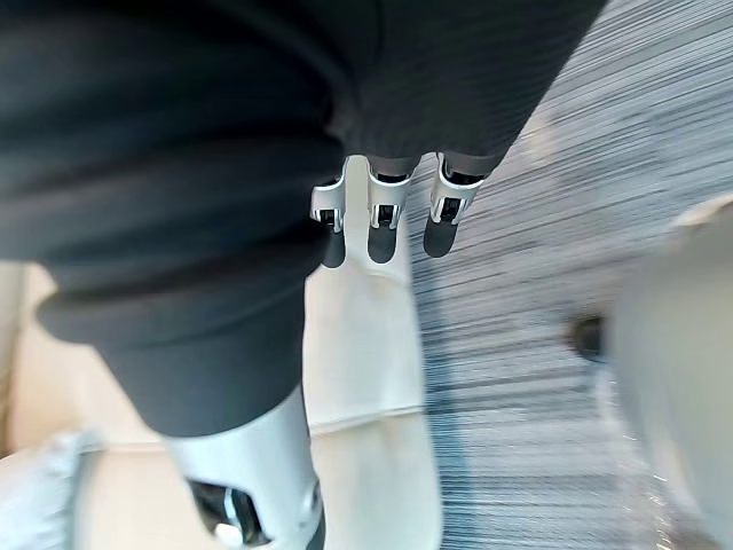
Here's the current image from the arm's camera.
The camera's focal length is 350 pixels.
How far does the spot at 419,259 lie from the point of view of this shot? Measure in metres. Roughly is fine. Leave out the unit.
0.66

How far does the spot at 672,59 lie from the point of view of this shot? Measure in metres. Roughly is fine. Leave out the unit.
0.50

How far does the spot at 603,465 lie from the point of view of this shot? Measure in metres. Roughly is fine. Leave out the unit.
0.49

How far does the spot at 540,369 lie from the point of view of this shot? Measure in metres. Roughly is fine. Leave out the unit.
0.55

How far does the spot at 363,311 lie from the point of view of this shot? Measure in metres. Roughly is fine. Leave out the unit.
0.41

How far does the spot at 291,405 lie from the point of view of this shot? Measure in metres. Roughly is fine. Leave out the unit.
0.07

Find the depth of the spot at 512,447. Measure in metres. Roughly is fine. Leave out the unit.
0.55

